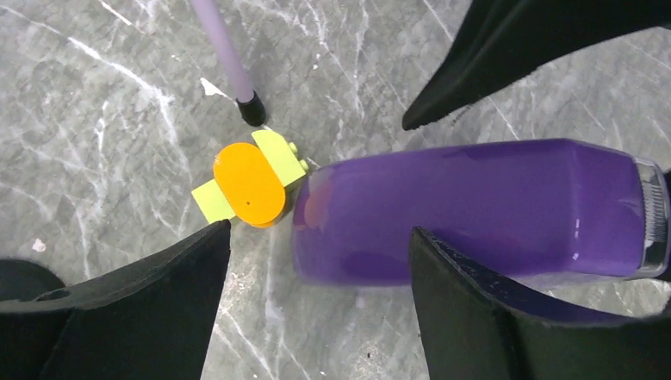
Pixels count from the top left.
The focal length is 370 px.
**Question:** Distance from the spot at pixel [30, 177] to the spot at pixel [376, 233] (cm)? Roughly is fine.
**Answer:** Looks like 29cm.

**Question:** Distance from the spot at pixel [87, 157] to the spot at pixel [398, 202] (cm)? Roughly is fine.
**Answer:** Looks like 26cm.

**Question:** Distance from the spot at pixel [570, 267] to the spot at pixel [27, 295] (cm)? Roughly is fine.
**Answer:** Looks like 33cm.

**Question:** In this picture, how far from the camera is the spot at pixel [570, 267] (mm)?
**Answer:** Looks like 111mm.

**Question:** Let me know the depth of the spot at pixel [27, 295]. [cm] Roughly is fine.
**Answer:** I'd say 26cm.

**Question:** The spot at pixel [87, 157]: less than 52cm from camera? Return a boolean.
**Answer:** True

